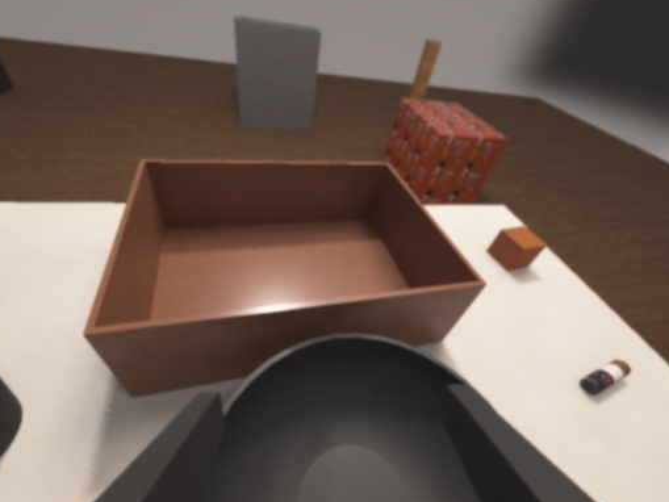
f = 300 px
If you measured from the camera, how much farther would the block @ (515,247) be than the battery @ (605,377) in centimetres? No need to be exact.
9
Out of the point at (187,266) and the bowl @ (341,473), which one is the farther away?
point at (187,266)
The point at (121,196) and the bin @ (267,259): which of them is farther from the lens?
point at (121,196)
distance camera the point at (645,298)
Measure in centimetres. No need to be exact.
162
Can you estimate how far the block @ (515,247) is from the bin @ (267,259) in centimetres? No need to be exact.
28
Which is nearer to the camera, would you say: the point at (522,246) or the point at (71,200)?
point at (522,246)
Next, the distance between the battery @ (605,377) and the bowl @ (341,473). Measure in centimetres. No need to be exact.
24
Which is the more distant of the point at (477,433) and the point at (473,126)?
point at (473,126)
